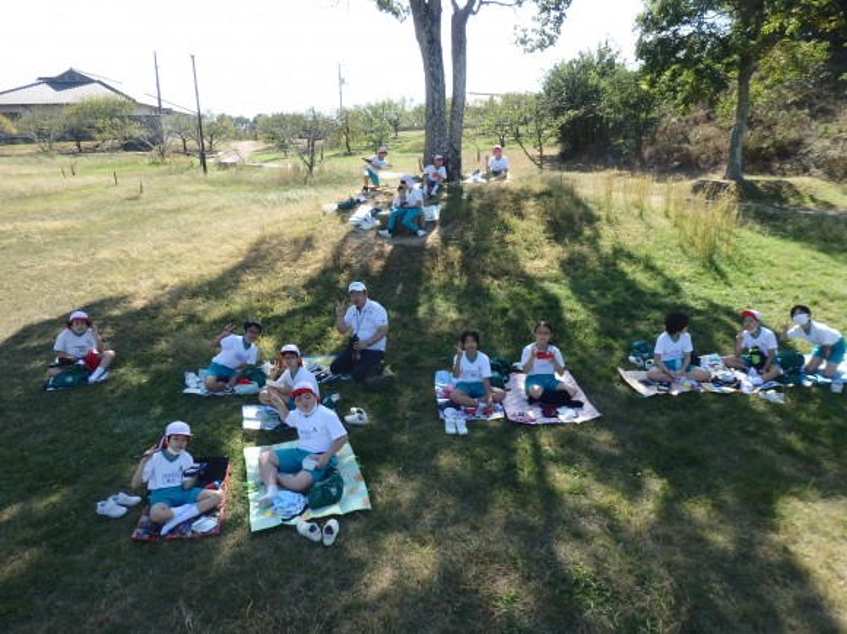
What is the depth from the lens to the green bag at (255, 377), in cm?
659.8
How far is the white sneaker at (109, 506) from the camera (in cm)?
439.8
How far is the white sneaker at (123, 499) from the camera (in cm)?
452.3
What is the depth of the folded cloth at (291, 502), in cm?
441.4
